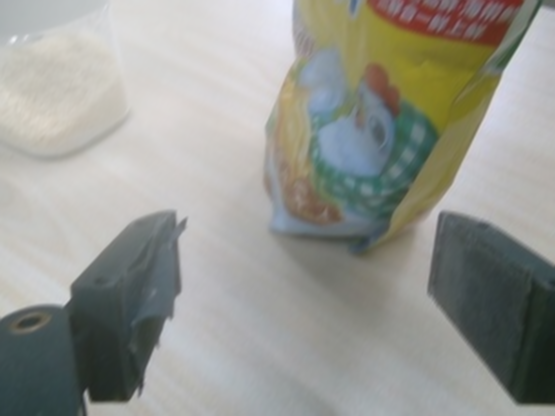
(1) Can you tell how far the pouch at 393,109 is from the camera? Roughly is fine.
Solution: 11 cm
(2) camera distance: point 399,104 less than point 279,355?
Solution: yes
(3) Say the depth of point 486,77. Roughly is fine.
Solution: 10 cm
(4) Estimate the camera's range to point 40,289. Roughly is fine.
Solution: 16 cm
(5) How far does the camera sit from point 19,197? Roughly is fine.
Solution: 20 cm
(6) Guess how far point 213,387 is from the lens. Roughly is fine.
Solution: 14 cm
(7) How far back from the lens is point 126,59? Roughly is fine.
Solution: 29 cm
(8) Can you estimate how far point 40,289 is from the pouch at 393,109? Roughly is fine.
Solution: 15 cm
